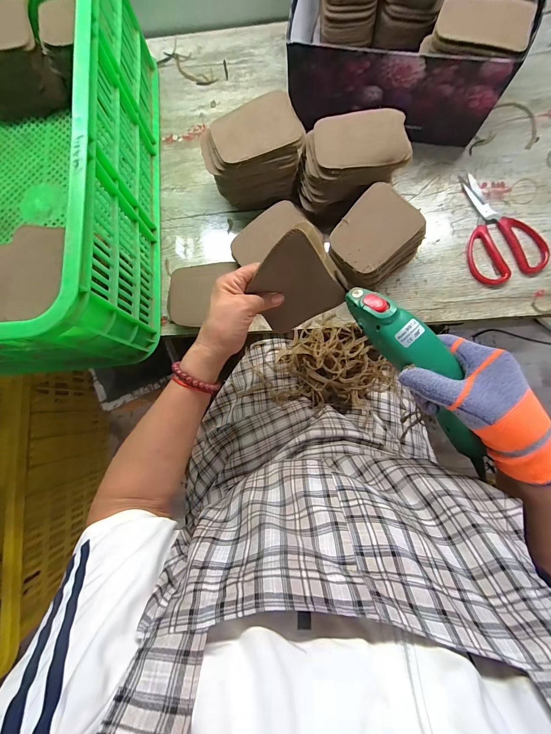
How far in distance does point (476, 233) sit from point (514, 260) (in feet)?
0.231

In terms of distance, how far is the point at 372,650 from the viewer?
159 mm

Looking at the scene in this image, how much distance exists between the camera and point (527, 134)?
0.482 m

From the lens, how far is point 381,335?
262 mm

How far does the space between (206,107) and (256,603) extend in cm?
73.8

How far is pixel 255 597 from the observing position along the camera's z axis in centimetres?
16.2

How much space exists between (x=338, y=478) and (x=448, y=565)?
0.324ft

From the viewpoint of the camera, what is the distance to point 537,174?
0.468 m

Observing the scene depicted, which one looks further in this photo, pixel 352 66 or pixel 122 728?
pixel 352 66

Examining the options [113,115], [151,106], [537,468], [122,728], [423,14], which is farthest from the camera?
[151,106]

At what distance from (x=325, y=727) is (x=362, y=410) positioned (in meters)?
0.384

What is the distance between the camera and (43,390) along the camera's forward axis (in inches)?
29.36

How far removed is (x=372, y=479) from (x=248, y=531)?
0.145 meters

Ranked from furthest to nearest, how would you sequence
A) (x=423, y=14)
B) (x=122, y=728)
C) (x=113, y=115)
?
(x=423, y=14) → (x=113, y=115) → (x=122, y=728)

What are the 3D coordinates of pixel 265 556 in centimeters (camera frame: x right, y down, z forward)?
(-0.7, 12.6, 19.0)

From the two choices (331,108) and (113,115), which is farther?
(331,108)

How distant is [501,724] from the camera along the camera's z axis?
0.140m

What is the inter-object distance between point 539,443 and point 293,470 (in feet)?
0.666

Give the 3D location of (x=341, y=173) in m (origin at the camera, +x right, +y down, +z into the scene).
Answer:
(0.092, -0.271, 0.400)

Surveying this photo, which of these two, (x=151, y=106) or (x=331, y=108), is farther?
(x=151, y=106)

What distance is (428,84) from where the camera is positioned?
40.4 centimetres

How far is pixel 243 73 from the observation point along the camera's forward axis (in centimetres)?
54.5

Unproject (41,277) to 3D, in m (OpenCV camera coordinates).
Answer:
(-0.286, -0.110, 0.350)
